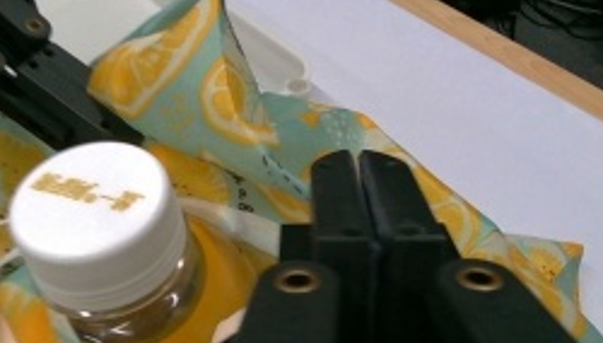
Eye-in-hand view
Prompt: Which is nearest the camera out of the point at (170, 317) and the point at (358, 109)?
[A] the point at (358, 109)
[B] the point at (170, 317)
Response: B

Prompt: What's the depth to the point at (527, 250)?
[A] 14.7cm
[B] 8.1cm
[C] 4.5cm
[D] 26.8cm
Response: D

Prompt: In this picture, how far from the camera is the white cap near (97, 211)?
[A] 13.9cm
[B] 9.7cm
Response: B

Prompt: How far off is the point at (56, 6) from whoever took this picture?
[A] 67.4cm
[B] 45.5cm
[C] 20.8cm
[D] 30.8cm
Response: B

Prompt: the point at (167, 334) further than 5cm from cam
[A] Yes
[B] No
Response: A

